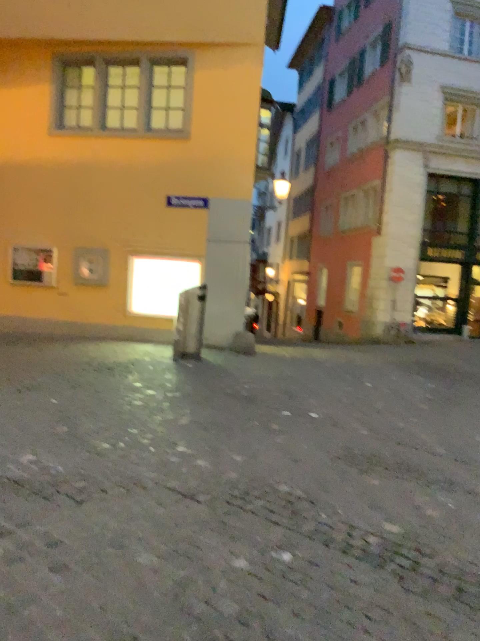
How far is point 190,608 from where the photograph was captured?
81.7 inches

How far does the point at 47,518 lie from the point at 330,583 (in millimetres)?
1473

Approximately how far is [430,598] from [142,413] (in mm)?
3141

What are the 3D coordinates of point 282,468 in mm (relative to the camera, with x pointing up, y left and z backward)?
(-1080, -304, -3717)

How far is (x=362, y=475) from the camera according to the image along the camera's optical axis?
144 inches

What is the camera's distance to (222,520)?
2848 millimetres

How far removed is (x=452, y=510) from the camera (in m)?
3.19

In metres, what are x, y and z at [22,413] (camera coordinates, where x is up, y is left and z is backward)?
(-0.87, 1.89, -4.63)

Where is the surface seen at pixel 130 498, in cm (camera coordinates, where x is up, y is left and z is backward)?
(-107, 63, -308)

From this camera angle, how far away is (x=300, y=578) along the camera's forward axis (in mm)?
2326

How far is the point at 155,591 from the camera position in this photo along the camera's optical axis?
218cm

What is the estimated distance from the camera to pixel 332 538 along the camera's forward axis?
2717 millimetres

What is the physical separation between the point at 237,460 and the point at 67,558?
1609 millimetres

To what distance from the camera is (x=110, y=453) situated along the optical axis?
12.5 feet

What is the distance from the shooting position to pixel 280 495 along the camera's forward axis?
3.23 m
